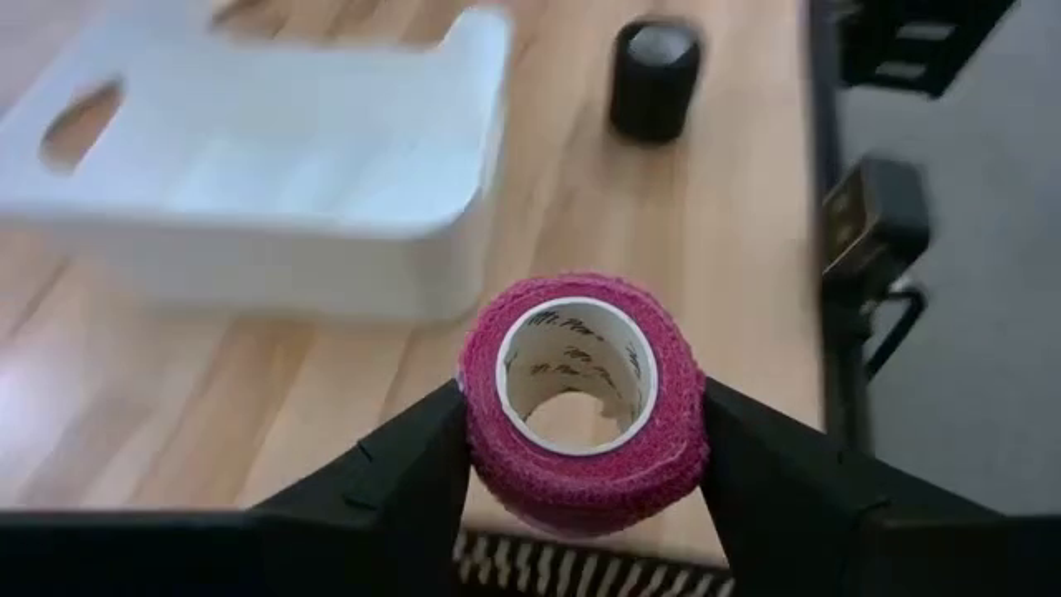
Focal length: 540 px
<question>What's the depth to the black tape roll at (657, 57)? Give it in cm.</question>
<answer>27.8</answer>
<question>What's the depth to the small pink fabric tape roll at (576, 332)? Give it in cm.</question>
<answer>11.3</answer>
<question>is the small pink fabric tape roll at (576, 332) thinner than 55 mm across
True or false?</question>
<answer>True</answer>
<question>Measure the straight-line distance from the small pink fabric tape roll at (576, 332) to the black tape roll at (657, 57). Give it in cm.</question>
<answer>22.0</answer>
